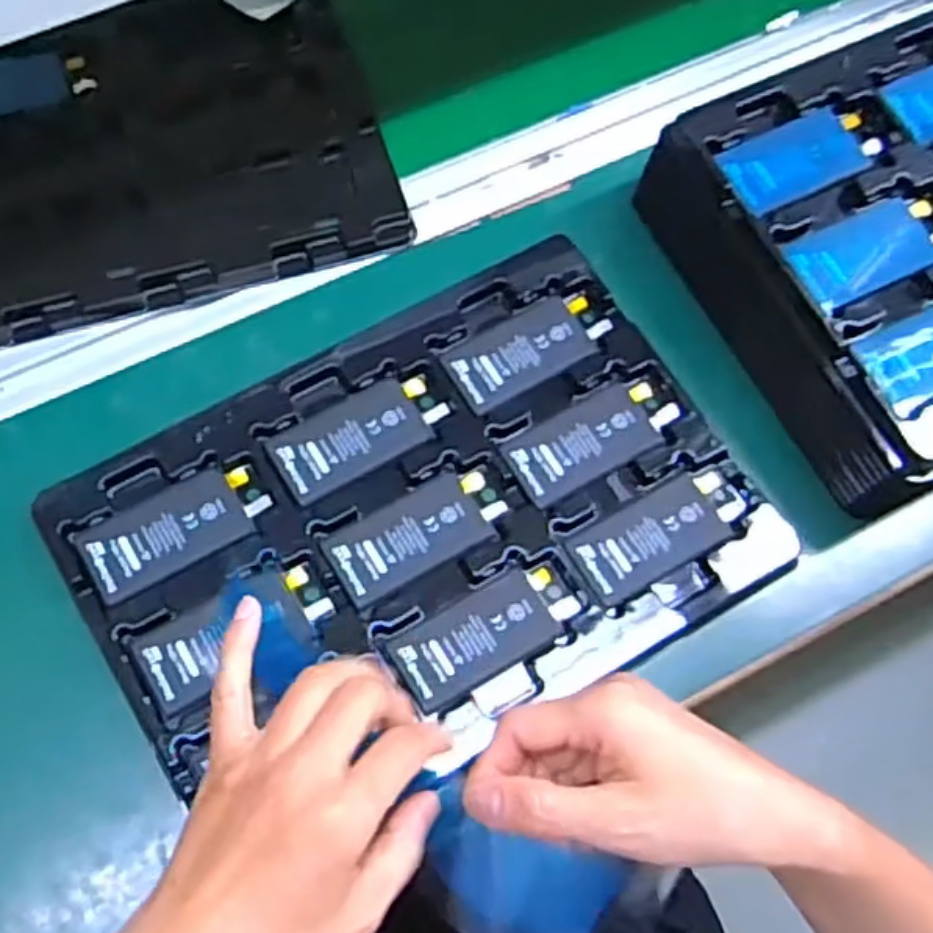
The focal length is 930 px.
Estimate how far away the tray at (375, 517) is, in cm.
48.2
